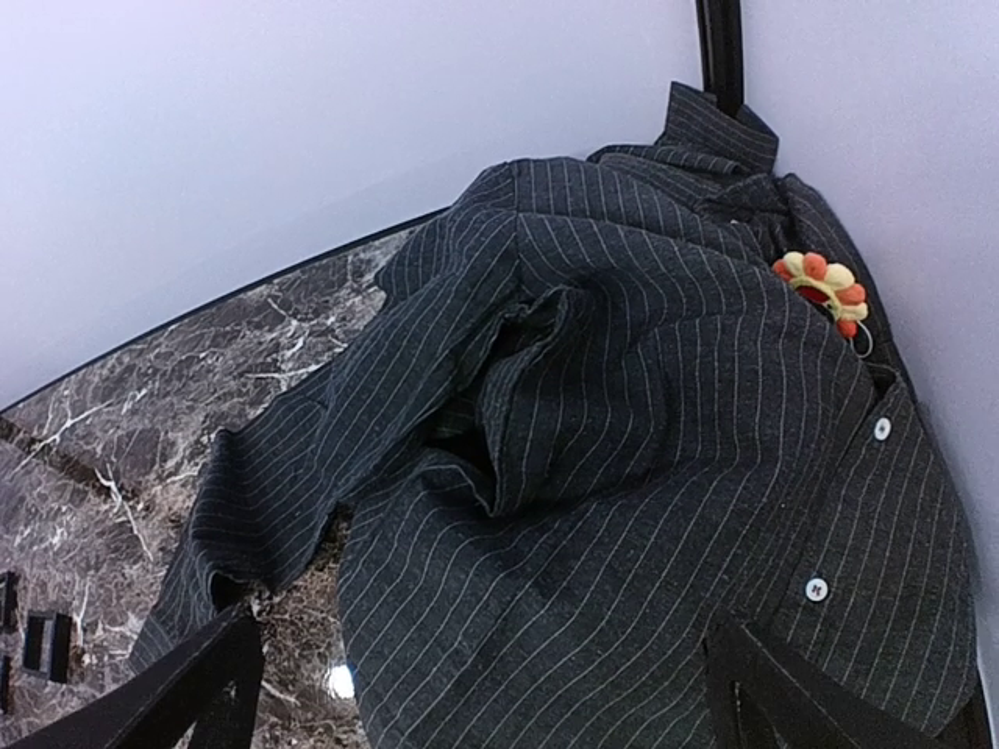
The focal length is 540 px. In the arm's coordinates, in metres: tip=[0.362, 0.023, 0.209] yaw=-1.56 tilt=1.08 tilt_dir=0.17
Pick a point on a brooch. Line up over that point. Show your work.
Brooch: pixel (823, 286)
Spot straight below the gripper: (582, 674)
Offset right in the image: about 0.163 m
Offset up in the image: about 0.181 m
Image right, in the arm's axes = (cos(yaw), sin(yaw)) = (cos(-1.56), sin(-1.56)) = (0.011, -1.000)
Image up, in the arm's axes = (-sin(yaw), cos(yaw)) = (1.000, 0.011)
Move = offset right * image right + offset up * image up = 0.163 * (0.011, -1.000) + 0.181 * (1.000, 0.011) = (0.183, -0.161) m
Goal = tip + move = (0.362, 0.023) + (0.183, -0.161) = (0.545, -0.138) m
Distance to move = sqrt(0.183^2 + (-0.161)^2) = 0.244 m
Lined up already (within 0.02 m)? 0.244 >= 0.02, so no
